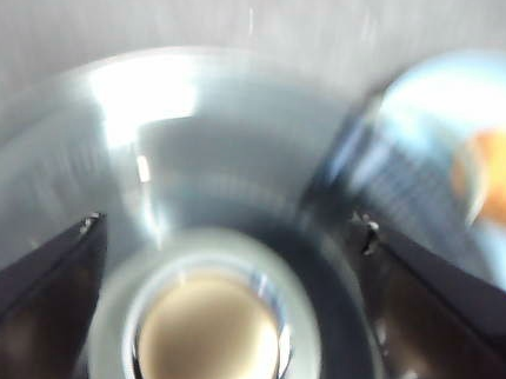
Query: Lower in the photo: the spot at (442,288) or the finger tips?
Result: the spot at (442,288)
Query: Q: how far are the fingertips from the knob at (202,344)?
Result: roughly 1.4 in
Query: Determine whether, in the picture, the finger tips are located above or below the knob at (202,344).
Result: above
